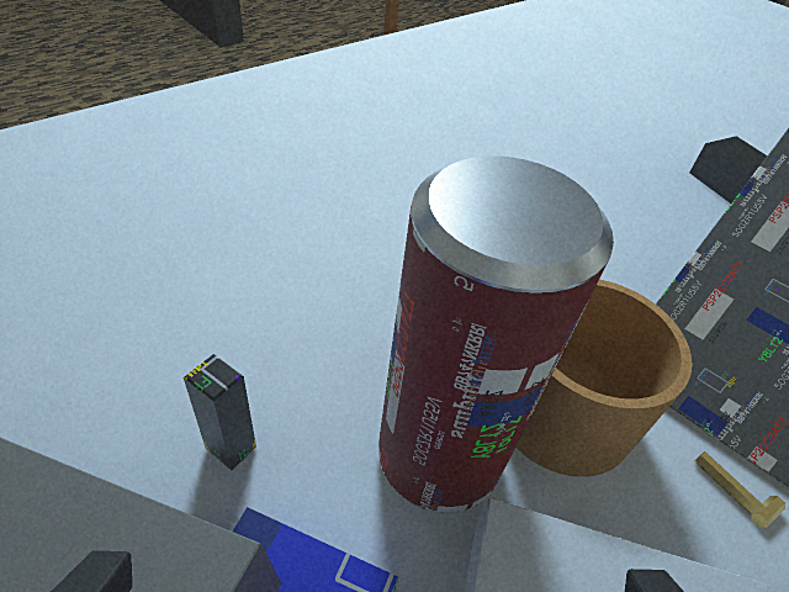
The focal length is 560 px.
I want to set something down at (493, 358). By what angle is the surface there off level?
90 degrees
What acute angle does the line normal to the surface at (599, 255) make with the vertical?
45 degrees
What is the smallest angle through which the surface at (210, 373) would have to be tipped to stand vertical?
90 degrees
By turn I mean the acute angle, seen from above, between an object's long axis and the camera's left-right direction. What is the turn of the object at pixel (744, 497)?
56 degrees
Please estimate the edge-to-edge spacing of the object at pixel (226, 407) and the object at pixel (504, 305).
5.1 centimetres
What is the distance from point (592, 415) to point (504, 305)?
9.6 centimetres
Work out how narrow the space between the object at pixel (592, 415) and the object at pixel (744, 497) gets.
2.6 centimetres
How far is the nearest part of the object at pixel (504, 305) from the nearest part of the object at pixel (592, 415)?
0.5 centimetres
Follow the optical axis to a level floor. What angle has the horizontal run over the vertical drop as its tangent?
44 degrees
